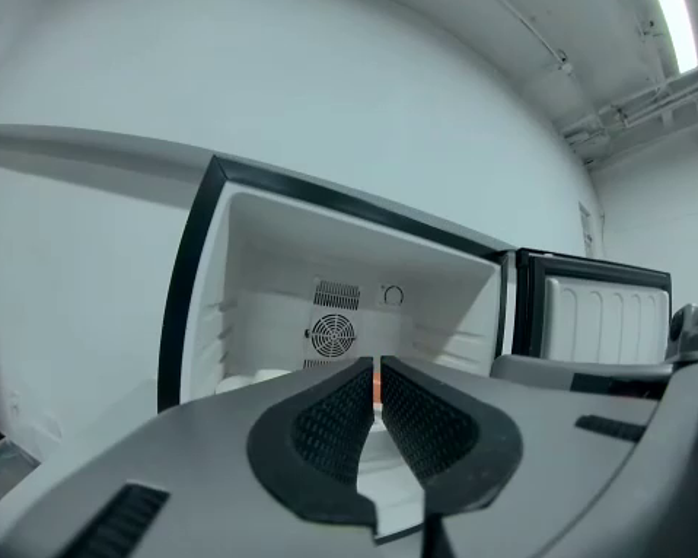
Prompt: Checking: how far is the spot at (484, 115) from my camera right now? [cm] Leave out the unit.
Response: 92.6

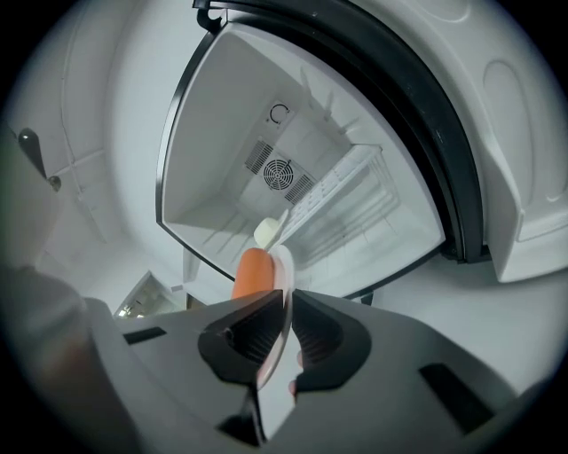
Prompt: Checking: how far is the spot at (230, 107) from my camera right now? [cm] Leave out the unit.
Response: 17.9

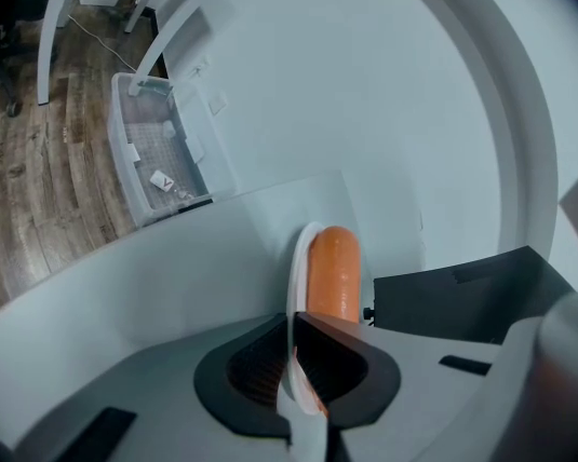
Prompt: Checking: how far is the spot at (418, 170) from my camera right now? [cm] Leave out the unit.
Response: 43.0

